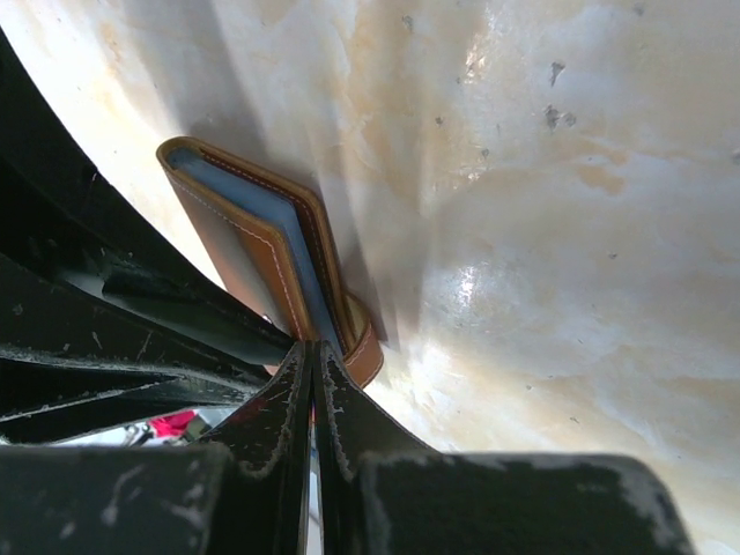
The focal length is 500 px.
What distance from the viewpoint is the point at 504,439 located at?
6.36 inches

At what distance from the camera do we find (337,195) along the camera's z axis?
0.14 metres

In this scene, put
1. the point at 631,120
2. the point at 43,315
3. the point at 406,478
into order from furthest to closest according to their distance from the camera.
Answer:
the point at 43,315, the point at 631,120, the point at 406,478

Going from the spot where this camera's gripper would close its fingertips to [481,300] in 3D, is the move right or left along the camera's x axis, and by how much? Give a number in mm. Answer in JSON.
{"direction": "right", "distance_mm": 43}

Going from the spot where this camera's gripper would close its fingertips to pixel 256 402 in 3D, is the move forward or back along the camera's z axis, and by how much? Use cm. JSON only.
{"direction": "back", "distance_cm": 5.3}

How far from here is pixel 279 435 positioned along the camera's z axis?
0.259 feet

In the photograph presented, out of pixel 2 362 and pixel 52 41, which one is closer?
pixel 2 362

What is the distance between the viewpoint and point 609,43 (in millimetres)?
68

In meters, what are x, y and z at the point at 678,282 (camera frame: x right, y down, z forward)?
(0.050, 0.001, 0.085)

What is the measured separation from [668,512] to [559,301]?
0.248 feet

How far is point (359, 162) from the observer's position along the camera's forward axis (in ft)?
0.39

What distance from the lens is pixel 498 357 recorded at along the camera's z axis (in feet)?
0.44

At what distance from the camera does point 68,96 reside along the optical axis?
24.4 cm

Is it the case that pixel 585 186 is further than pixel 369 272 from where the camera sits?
No

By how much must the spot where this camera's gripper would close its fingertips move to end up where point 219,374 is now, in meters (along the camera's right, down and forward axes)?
(-0.024, 0.005, -0.015)

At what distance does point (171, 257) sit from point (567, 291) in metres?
0.10

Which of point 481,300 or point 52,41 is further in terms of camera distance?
point 52,41

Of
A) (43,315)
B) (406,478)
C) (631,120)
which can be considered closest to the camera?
(406,478)

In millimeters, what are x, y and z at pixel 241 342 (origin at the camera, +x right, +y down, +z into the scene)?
(-40, 20, 150)

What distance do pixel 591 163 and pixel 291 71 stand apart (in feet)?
0.23

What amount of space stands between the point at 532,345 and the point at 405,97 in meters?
0.06

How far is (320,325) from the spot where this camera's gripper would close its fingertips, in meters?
0.01

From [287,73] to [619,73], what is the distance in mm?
73

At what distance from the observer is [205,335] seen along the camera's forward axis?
146 millimetres

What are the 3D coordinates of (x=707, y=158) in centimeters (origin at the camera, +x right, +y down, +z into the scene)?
(4.5, -1.6, 7.0)

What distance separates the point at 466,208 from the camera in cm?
10.6

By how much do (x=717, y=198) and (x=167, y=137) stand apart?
0.18 meters
